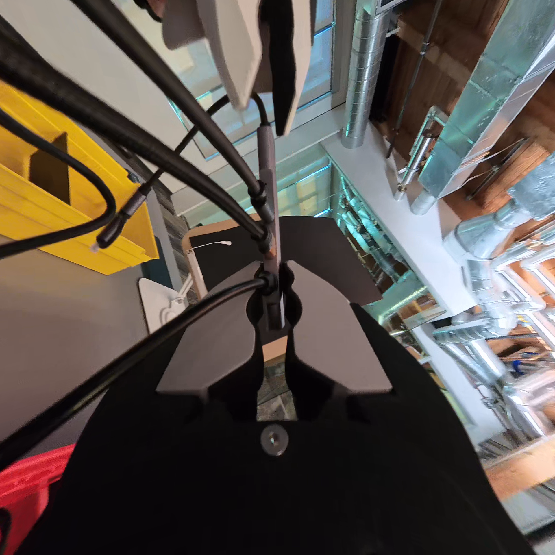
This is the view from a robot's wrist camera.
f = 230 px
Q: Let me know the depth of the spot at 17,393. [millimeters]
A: 242 mm
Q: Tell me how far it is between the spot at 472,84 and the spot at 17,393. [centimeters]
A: 253.9 cm
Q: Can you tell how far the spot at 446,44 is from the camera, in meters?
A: 2.052 m
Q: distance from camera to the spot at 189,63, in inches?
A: 94.0 in
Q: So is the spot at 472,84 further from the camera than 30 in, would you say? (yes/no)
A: yes
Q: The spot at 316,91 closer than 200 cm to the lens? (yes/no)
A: no
